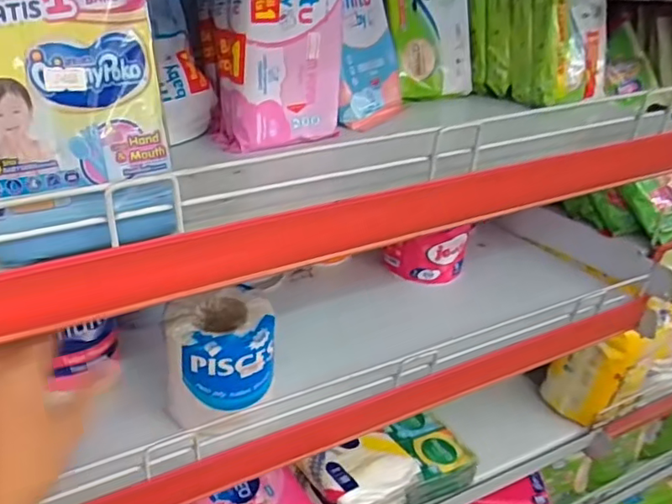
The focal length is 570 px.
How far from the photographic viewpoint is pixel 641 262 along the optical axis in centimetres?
70.3

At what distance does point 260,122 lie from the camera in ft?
1.583

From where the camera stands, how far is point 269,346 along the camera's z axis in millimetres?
448

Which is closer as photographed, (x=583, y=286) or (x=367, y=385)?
(x=367, y=385)

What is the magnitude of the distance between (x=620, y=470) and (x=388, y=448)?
0.581 metres

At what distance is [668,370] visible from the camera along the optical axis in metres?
0.860

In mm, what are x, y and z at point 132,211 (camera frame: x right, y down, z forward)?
(-120, -24, 317)

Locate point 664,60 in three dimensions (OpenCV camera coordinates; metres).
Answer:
(0.395, -0.236, 0.771)

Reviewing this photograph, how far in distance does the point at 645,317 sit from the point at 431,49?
391 millimetres

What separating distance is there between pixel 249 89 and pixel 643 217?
0.492m

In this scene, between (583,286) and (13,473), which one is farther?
(583,286)

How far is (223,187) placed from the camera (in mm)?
452

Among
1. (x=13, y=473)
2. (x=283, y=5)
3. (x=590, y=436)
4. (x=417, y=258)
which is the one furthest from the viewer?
(x=590, y=436)

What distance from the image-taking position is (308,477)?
61.2 cm

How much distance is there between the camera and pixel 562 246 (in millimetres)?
792

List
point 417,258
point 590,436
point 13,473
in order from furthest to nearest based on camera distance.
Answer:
1. point 590,436
2. point 417,258
3. point 13,473

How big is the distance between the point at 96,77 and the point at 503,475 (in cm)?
77.8

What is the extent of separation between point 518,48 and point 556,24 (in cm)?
4.7

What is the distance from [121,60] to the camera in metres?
0.299

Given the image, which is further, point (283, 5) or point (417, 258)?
point (417, 258)

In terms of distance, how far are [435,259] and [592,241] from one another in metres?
0.207

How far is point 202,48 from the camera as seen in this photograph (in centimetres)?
53.7

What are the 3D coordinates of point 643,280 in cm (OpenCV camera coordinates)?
(33.4, 3.1, 69.1)
